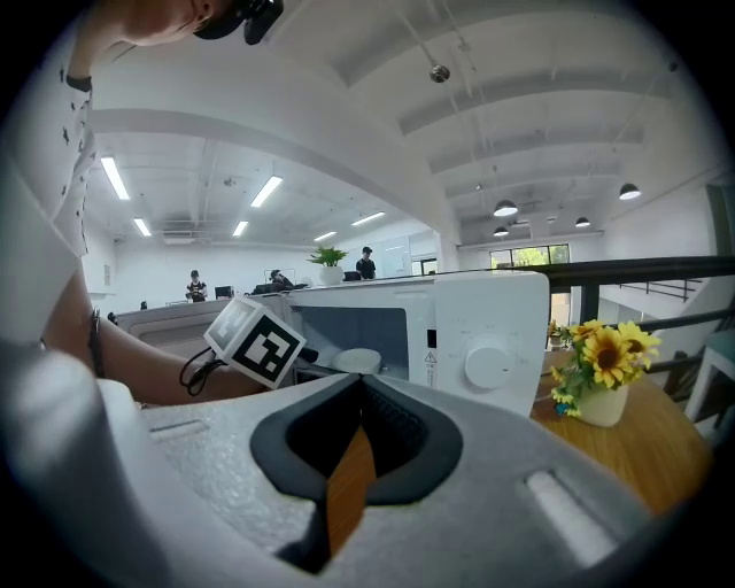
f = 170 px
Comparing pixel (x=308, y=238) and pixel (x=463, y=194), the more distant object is pixel (x=308, y=238).
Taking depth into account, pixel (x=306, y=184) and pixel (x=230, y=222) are 265 cm apart.
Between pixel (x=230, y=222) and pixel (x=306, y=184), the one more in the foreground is pixel (x=306, y=184).
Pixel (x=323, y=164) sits 147 cm from the camera.
